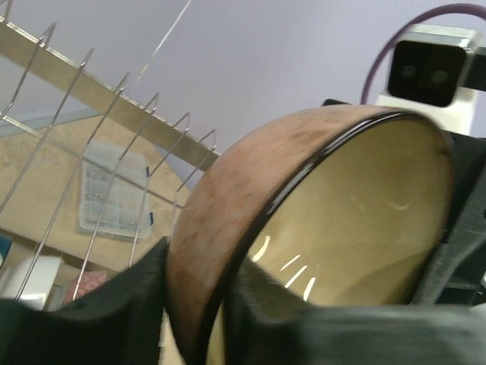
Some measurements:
Does the bowl at (x=315, y=211) sit on the left-hand side of the gripper in this picture? Write 1 for yes and 0 for no.
0
Robot, how far forward along the approach axis is the bowl at (x=315, y=211) from your fingertips? A rough figure will do. Use a full sentence.
The approach-axis offset between the TCP and the bowl at (x=315, y=211) is 25 mm.
